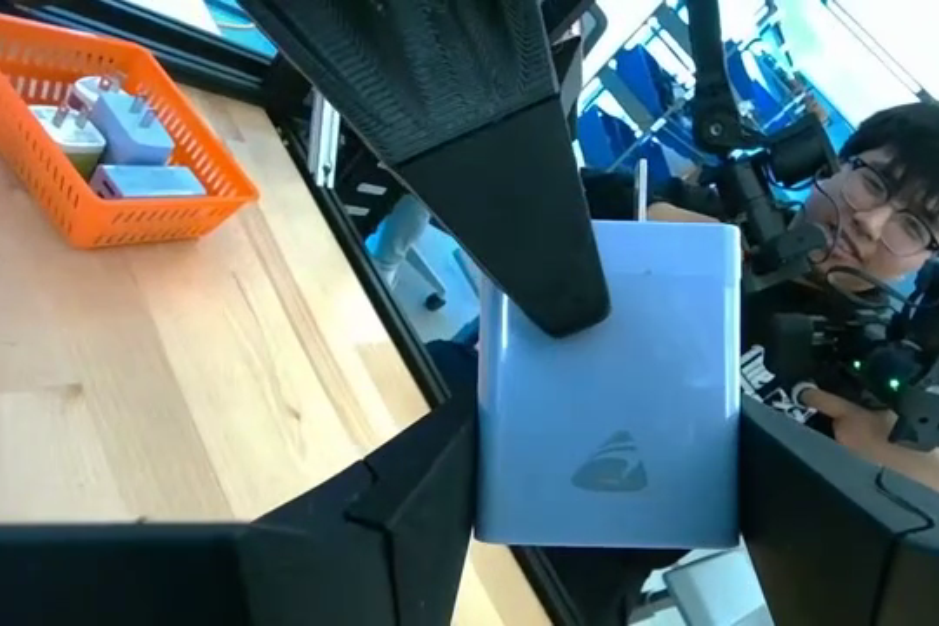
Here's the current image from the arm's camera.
gripper-frame vertical shift to the block located at (607,399):
Up by 0.011 meters.
